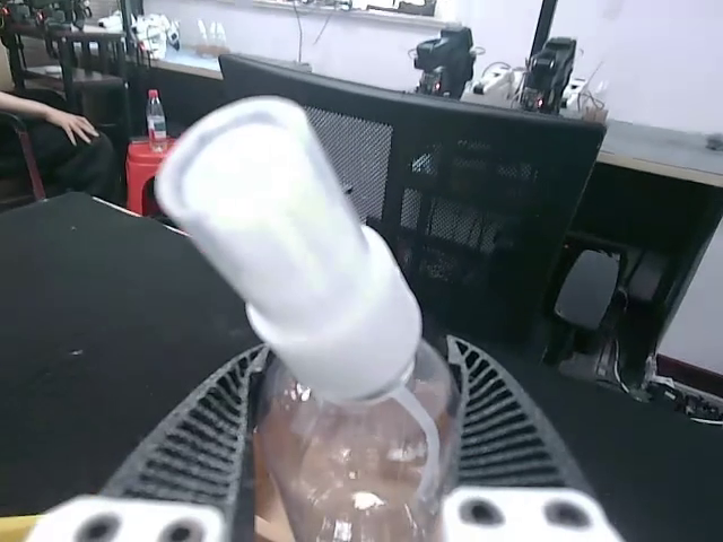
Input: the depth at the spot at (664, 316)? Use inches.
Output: 61.3 in
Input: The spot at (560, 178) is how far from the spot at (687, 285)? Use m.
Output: 1.208 m
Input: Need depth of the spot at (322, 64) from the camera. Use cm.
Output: 189.1 cm
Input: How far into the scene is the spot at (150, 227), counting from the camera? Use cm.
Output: 60.9 cm
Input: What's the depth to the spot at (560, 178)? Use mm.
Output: 540 mm
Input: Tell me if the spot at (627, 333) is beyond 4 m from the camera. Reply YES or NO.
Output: NO
